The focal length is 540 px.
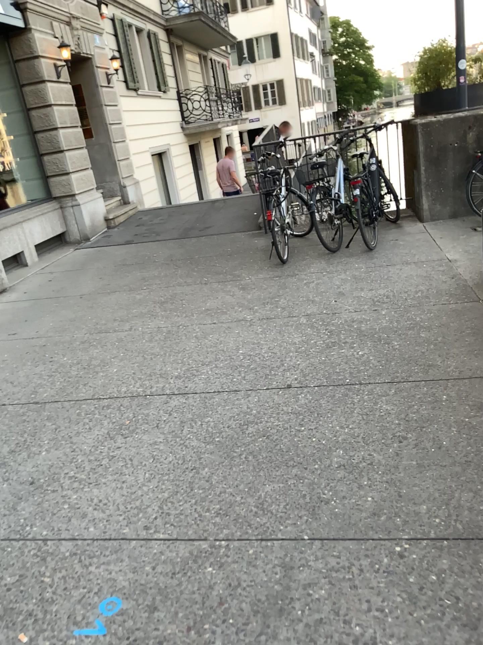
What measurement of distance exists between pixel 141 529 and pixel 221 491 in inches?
13.9

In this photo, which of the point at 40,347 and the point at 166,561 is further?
the point at 40,347

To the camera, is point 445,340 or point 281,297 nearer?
point 445,340

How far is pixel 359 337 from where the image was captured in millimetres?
3455

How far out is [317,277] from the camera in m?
4.84

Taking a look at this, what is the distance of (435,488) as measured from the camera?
2053 millimetres

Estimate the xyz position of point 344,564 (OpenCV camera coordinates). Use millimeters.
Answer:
(339, 807, 1773)

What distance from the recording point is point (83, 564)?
6.34 feet

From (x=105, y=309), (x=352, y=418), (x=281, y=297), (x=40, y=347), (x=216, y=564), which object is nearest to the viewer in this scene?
(x=216, y=564)

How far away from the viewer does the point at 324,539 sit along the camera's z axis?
6.21 feet

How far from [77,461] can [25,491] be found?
264 millimetres

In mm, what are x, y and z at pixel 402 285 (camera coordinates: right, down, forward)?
(1285, -288, 4293)

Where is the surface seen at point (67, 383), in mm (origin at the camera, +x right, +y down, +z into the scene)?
(-1125, 401, 3449)

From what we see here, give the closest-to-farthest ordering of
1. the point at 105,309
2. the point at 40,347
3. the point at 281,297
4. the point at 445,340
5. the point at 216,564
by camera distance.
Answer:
the point at 216,564 < the point at 445,340 < the point at 40,347 < the point at 281,297 < the point at 105,309

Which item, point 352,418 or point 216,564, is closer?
point 216,564

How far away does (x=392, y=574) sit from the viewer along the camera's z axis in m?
1.71

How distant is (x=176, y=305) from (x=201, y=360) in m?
1.27

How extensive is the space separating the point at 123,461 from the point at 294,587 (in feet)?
3.59

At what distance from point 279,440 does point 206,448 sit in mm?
345

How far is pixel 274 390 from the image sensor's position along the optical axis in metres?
2.96

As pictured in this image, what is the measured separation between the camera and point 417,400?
265cm

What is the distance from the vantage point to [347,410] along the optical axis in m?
2.66

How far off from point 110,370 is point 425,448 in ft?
6.85
